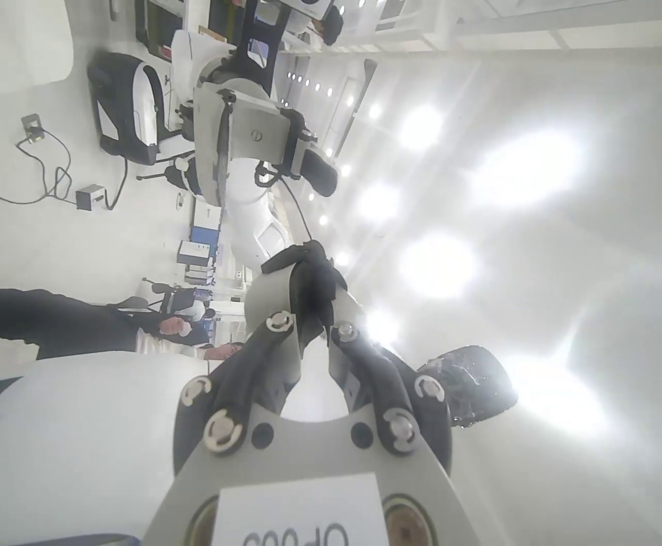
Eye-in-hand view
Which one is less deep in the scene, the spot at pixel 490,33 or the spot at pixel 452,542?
spot at pixel 452,542

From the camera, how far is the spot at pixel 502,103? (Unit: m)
3.68

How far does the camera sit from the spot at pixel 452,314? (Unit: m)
4.12

